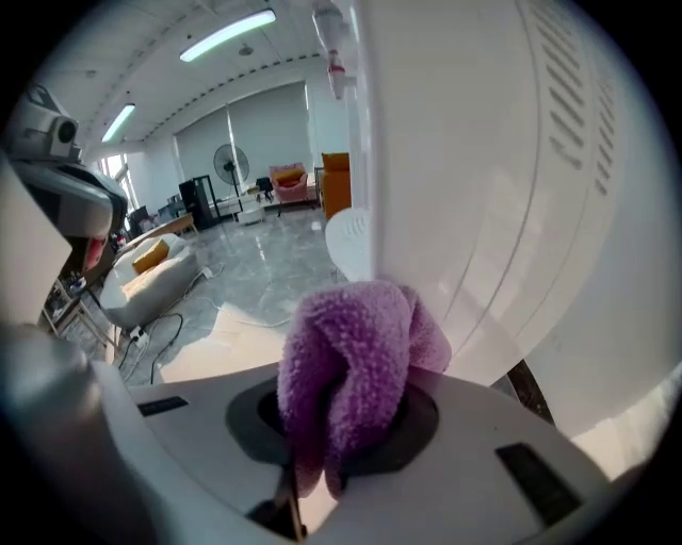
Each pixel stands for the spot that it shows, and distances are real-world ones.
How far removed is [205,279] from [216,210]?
3.036 m

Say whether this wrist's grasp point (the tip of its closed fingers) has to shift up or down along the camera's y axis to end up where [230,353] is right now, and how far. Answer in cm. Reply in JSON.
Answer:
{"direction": "down", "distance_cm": 27.6}

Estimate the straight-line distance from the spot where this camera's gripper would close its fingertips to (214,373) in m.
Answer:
0.685

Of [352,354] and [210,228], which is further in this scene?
[210,228]

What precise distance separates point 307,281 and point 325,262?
0.232 metres

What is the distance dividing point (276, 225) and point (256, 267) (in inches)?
46.04

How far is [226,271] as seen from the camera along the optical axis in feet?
3.636

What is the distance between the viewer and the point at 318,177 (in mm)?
2786

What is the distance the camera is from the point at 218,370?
48.1cm

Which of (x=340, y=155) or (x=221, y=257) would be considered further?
(x=221, y=257)

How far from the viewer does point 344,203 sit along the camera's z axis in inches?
42.20

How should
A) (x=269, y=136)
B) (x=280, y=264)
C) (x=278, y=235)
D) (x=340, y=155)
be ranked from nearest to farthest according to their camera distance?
1. (x=340, y=155)
2. (x=280, y=264)
3. (x=278, y=235)
4. (x=269, y=136)

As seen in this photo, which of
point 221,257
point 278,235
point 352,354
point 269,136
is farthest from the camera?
point 269,136

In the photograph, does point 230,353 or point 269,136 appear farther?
point 269,136

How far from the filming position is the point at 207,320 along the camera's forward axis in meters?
0.697

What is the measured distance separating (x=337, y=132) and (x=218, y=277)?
10.373 ft

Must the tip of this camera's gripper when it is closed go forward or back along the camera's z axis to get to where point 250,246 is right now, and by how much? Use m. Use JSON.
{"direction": "forward", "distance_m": 1.402}

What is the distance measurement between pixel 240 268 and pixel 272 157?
9.830ft

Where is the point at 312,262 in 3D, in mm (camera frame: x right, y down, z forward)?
(-188, -84, 1123)

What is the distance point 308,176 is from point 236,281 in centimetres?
290.2

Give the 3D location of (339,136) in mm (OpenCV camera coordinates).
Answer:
(3, -2603, 2485)

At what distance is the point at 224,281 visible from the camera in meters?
0.997

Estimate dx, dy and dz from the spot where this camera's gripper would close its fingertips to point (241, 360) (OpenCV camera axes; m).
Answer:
(-0.376, 0.284, 0.421)

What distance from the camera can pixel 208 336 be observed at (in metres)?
0.613

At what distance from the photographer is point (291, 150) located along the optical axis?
2.721 metres

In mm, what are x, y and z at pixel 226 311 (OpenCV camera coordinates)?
(-611, 201, 755)

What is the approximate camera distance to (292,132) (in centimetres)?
251.1
